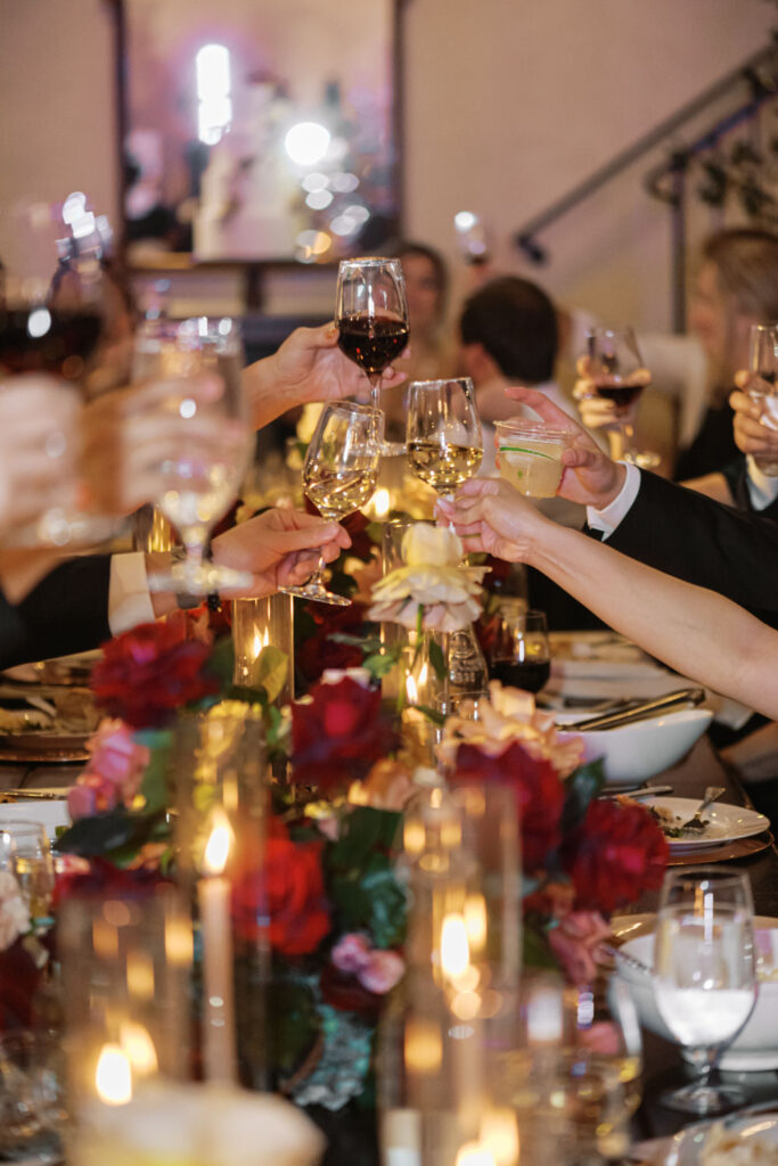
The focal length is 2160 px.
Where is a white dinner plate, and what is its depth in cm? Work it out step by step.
Location: (715, 820)
Endpoints: (641, 804), (769, 828)
Apparent size = sqrt((769 - 641)^2 + (828 - 804)^2) = 130 px
Physical size ≈ 13.3 cm
Depth = focal length * physical size / apparent size = 2160 * 13.3 / 130 = 221.0 cm
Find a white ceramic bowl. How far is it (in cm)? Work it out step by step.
Location: (644, 744)
Endpoints: (586, 760), (712, 720)
Apparent size = sqrt((712 - 586)^2 + (760 - 720)^2) = 132 px
Physical size ≈ 14.4 cm
Depth = focal length * physical size / apparent size = 2160 * 14.4 / 132 = 235.6 cm
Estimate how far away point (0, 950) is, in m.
1.57
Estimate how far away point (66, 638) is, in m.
2.34
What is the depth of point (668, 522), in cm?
273.3
